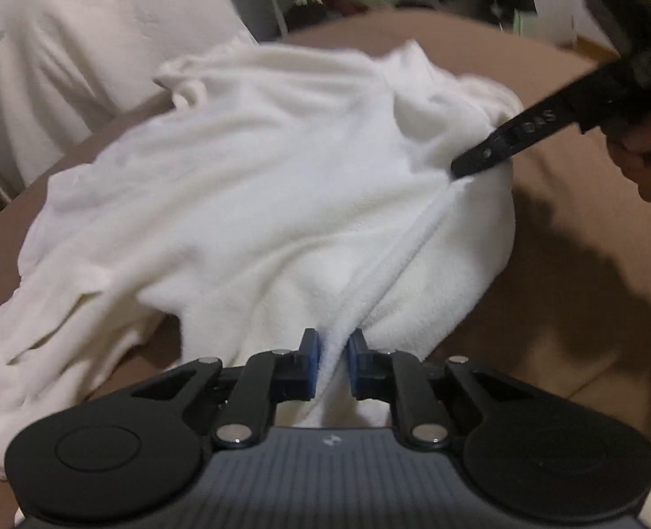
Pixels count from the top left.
Please report the distance between the lens and point (465, 261). In centimetres, please. A rough figure will do. -> Approx. 19 cm.
Need the farther of point (440, 428) and point (152, 27) from the camera. -> Point (152, 27).
At what distance from the camera does point (165, 386) appear? In centimetres, please. A rough figure will do. -> Approx. 9 cm.
Find the real distance, not the image one, between point (152, 27) and point (440, 428). In centimetres, please. A rough figure will do. -> Approx. 109 cm.
Need depth of point (312, 462) from the camera. In centimetres, please. A rough figure will do. -> Approx. 6 cm.
How far off is point (427, 436) from whoever took this picture? In centimetres, please. A rough figure will do. -> Approx. 6 cm.
Let me know the depth of point (254, 423). In centimetres, please. A rough figure will do. -> Approx. 7 cm.
